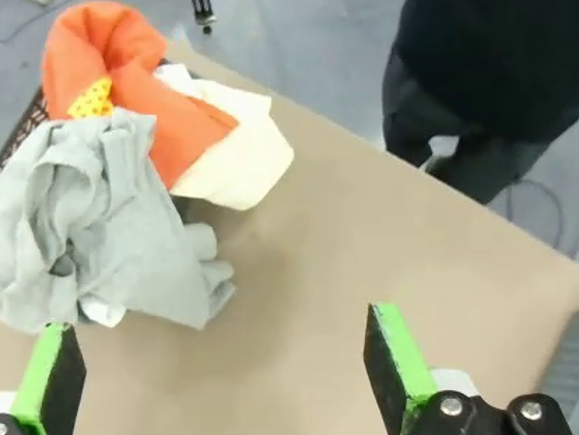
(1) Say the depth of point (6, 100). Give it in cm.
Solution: 158.3 centimeters
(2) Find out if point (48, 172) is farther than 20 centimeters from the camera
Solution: yes
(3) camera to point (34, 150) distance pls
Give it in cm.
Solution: 42.4 centimeters
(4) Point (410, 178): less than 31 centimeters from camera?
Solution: no
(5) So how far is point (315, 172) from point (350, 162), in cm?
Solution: 4.9 centimeters
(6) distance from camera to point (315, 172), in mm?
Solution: 667 millimeters
